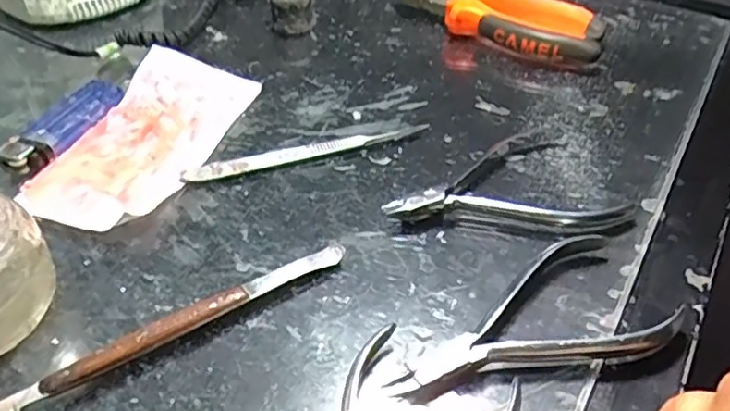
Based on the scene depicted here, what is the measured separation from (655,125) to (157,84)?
30.0 cm

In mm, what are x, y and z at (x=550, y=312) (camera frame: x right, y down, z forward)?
(79, 46, 272)

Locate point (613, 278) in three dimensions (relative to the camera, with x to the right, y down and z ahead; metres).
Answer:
(0.112, 0.033, 0.287)

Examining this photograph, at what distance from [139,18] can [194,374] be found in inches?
12.89

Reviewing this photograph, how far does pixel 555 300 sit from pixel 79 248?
8.61 inches

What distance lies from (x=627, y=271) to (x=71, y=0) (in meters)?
0.40

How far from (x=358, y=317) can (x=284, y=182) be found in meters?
0.10

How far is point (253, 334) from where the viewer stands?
265 mm

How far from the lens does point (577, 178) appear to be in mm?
339

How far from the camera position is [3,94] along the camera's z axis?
39.8cm

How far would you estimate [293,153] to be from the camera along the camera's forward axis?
346 millimetres

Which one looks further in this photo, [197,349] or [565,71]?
[565,71]

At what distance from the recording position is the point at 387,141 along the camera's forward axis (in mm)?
360

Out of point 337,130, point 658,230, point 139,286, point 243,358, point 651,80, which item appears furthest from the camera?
point 651,80

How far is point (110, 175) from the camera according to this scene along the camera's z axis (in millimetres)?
334

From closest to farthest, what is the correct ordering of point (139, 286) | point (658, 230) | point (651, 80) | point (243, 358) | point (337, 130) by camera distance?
point (243, 358) < point (139, 286) < point (658, 230) < point (337, 130) < point (651, 80)

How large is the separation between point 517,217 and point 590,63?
161 mm

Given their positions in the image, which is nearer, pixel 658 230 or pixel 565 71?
pixel 658 230

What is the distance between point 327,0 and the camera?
49.8 centimetres

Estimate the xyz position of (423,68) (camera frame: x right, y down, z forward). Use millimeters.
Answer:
(39, -91, 421)

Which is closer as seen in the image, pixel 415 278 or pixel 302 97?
pixel 415 278

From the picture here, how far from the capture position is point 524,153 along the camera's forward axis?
1.165 feet

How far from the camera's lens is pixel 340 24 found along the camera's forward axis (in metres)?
0.47
